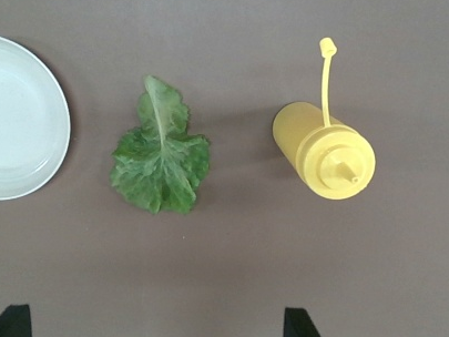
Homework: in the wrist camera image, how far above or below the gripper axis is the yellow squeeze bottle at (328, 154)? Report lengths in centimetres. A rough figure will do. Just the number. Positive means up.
4
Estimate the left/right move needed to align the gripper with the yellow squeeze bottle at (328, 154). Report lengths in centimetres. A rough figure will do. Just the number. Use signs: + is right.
13
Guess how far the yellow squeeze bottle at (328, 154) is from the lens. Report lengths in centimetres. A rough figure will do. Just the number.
36
